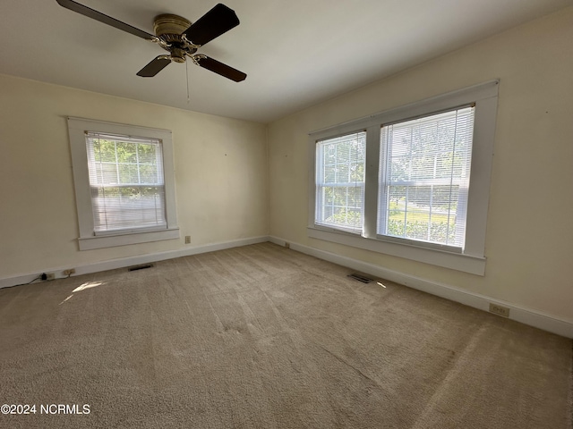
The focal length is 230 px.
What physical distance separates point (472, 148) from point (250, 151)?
3664mm

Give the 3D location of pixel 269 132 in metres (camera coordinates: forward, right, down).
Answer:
(4.84, -0.36, -1.76)

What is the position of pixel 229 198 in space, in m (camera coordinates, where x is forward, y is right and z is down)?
(4.54, -1.14, -0.31)

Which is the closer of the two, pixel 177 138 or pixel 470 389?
pixel 470 389

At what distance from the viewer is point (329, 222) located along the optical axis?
3756 mm

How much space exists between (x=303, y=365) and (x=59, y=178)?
3765 millimetres

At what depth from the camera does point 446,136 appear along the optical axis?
236 centimetres

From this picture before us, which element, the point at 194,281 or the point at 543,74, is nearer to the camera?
the point at 543,74

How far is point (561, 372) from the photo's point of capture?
1469 millimetres

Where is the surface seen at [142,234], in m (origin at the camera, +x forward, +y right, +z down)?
(3.64, -2.32, 0.32)

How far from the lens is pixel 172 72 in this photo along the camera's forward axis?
2580 millimetres

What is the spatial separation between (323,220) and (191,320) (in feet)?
8.14

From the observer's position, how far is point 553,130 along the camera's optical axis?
70.8 inches

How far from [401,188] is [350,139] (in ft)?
3.47

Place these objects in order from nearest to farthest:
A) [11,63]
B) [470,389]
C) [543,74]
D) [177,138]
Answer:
[470,389] < [543,74] < [11,63] < [177,138]

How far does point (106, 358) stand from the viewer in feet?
5.32

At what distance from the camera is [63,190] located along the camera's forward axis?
3.03 m

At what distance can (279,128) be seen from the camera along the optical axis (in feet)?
14.9

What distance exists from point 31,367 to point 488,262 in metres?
3.76

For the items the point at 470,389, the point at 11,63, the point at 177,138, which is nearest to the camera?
the point at 470,389

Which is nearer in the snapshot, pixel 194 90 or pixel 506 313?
pixel 506 313

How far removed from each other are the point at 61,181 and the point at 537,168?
522 cm

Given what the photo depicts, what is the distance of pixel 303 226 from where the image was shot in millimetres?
4180
